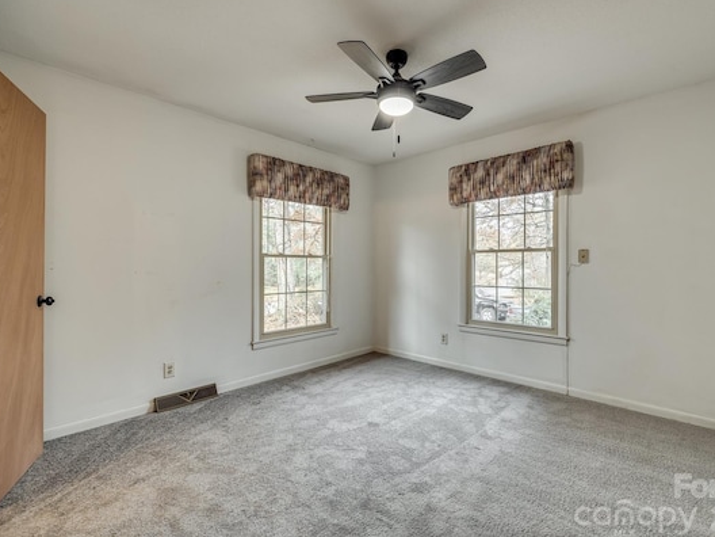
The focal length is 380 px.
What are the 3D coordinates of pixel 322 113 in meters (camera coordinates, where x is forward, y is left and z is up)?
(3.41, 0.29, 1.38)

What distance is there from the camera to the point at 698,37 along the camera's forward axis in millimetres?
2120

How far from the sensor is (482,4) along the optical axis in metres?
1.95

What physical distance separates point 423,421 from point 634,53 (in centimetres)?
290

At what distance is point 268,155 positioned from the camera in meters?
3.99

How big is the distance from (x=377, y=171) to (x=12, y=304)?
12.8 feet

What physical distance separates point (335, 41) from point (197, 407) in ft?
9.66

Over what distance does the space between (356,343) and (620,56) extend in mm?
3863

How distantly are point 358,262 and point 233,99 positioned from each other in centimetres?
240

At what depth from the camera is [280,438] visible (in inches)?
105

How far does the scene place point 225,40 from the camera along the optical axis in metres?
2.35

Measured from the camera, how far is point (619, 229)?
307cm

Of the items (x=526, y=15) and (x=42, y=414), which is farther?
(x=42, y=414)

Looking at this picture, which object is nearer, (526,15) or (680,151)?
(526,15)

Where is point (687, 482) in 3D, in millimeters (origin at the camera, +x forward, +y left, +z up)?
(2011, -1822, -1175)

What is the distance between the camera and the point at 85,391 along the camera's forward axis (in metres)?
2.89

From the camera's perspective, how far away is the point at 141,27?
226 cm

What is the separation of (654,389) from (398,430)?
208cm

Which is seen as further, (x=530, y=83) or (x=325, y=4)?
(x=530, y=83)

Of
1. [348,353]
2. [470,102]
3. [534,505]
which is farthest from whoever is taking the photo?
[348,353]

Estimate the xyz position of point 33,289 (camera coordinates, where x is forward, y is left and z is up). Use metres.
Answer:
(2.40, 1.91, -0.12)

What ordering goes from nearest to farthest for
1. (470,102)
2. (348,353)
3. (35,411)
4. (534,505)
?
(534,505), (35,411), (470,102), (348,353)

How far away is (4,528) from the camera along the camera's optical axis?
186 cm
